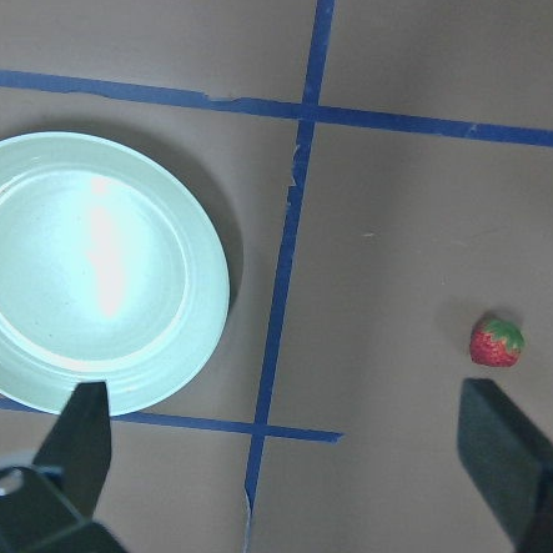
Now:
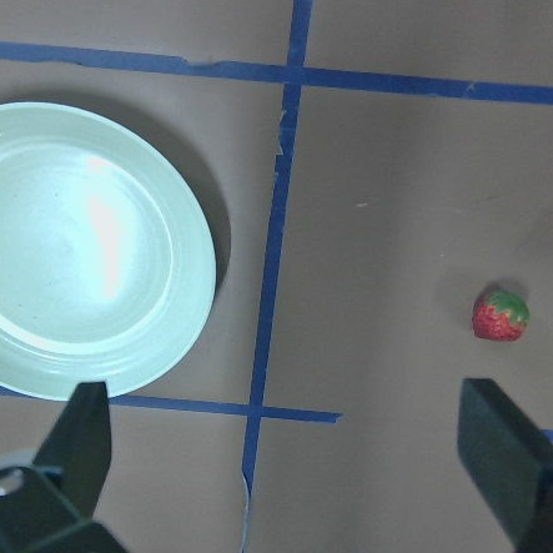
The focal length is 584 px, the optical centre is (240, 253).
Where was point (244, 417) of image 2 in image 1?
[248, 435]
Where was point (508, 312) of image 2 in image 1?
[504, 340]
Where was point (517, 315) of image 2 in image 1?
[513, 342]
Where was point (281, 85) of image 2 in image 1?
[296, 121]
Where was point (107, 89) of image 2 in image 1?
[131, 120]
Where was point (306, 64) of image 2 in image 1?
[320, 102]
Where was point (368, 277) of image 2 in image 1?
[373, 303]
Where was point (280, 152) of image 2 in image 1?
[292, 184]
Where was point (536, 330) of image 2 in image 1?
[529, 356]
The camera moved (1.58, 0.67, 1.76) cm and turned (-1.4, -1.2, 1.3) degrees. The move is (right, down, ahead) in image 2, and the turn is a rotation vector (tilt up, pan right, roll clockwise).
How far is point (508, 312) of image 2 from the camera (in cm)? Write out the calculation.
In image 1: (504, 340)
Lens distortion: small
With the camera's turn undone = (504, 340) rotated by (1.4, 1.2, -1.3) degrees = (520, 320)
Parallax in x = 520 − 508 = 12 px
Pixels from centre = 520 − 240 = 280 px
Depth = (focal length × move right − pixels from centre × move ahead) ÷ parallax = (584 × 1.58 − 280 × 1.76) ÷ 12 = (922.72 − 492.8) ÷ 12 = 429.92 ÷ 12 = 35.8 cm
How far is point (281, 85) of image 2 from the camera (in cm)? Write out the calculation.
In image 1: (296, 121)
Lens distortion: small
With the camera's turn undone = (296, 121) rotated by (1.4, 1.2, -1.3) degrees = (306, 104)
Parallax in x = 306 − 281 = 25 px
Pixels from centre = 306 − 240 = 66 px
Depth = (focal length × move right − pixels from centre × move ahead) ÷ parallax = (584 × 1.58 − 66 × 1.76) ÷ 25 = (922.72 − 116.16) ÷ 25 = 806.56 ÷ 25 = 32.3 cm
